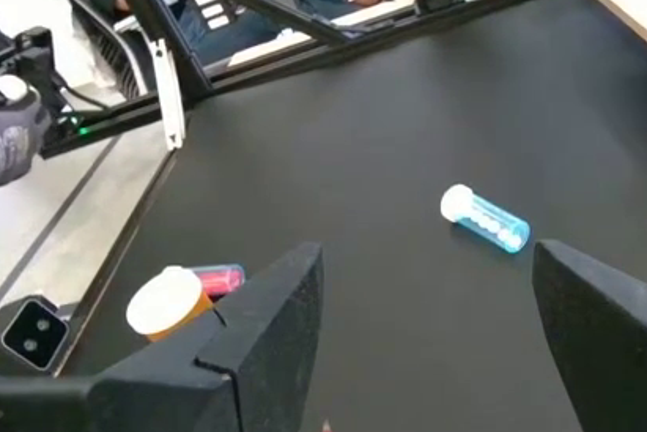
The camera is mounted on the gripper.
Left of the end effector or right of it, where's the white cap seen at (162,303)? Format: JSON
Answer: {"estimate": "left"}
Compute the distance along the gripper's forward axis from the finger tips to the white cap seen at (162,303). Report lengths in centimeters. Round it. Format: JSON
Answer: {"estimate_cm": 17}
